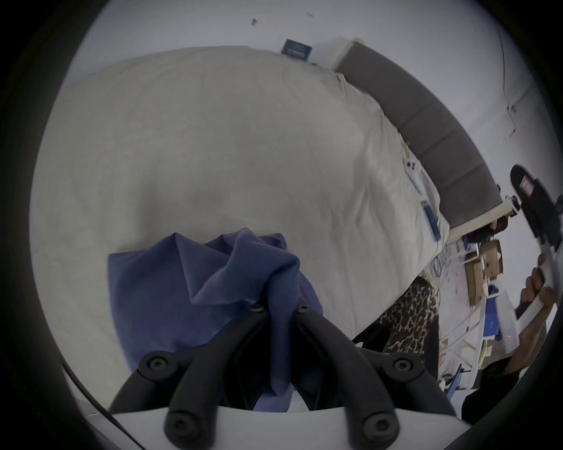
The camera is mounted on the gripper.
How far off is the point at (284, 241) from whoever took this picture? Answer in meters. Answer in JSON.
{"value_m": 0.213}
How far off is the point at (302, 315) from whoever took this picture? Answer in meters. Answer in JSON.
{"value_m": 0.082}
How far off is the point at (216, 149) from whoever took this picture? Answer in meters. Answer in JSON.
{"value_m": 0.223}
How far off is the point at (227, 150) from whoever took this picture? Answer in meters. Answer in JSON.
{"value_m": 0.230}
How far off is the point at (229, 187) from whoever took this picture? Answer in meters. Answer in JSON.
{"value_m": 0.212}
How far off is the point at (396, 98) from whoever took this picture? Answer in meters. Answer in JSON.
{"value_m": 0.490}
